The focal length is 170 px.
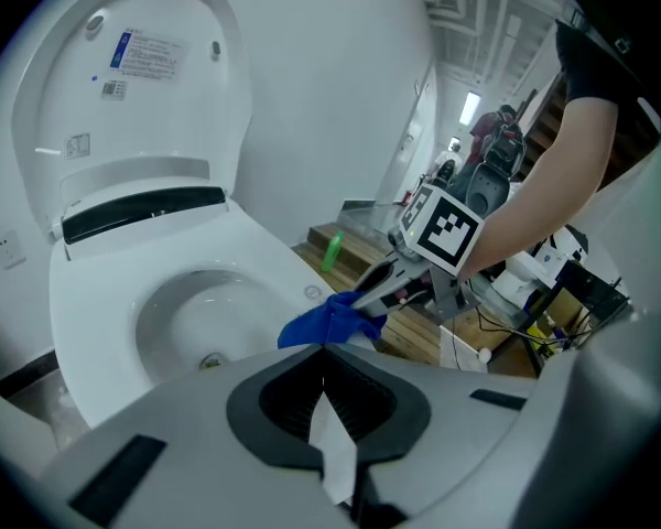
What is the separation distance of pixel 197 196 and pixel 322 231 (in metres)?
0.880

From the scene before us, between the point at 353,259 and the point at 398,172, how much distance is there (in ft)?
6.064

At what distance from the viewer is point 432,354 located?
0.669 metres

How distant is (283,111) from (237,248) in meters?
0.572

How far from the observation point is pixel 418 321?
0.828m

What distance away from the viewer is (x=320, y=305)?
23.7 cm

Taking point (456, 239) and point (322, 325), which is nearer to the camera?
point (456, 239)

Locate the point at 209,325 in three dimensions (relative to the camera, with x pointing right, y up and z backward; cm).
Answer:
(-28.9, -15.1, -33.7)

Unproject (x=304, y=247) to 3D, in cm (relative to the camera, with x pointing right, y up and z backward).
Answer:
(-17.0, 11.2, -107.9)

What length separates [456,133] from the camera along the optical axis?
271.7 centimetres

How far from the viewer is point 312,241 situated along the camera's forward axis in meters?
1.128

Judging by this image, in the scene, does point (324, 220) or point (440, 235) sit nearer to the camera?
point (440, 235)

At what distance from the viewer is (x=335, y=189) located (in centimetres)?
108.8

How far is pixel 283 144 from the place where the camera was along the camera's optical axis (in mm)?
569

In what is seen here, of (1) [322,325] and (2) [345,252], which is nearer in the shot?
(1) [322,325]

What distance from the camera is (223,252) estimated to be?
0.262 meters

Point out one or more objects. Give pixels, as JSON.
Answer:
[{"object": "toilet lid", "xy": [193, 114]}, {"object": "label", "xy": [149, 54]}]

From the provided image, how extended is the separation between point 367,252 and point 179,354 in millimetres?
1017
